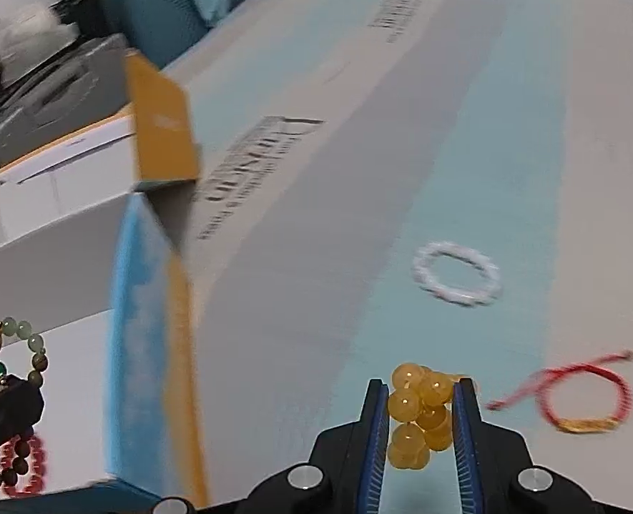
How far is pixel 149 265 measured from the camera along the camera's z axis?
33.2 centimetres

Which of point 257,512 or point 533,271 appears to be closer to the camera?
point 257,512

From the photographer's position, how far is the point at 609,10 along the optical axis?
29.32 inches

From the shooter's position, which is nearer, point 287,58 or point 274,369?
point 274,369

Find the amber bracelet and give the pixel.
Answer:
(418, 418)

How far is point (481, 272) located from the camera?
1.186 feet

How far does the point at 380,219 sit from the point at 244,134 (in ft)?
0.965

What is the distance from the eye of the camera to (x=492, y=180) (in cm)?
45.0

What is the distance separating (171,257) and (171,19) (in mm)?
892

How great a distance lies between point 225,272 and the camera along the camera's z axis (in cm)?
43.0

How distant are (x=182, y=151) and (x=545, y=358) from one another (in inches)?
17.19

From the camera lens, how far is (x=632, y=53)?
0.629 meters

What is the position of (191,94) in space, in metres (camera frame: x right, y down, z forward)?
(-0.251, -0.305, 0.781)

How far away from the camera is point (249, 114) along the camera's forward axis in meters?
0.673

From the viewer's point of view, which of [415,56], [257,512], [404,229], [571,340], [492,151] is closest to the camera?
[257,512]

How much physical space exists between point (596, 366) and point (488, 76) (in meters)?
0.526

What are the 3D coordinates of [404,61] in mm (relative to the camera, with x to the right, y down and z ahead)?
(139, -348, 715)

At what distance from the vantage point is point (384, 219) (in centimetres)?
43.7
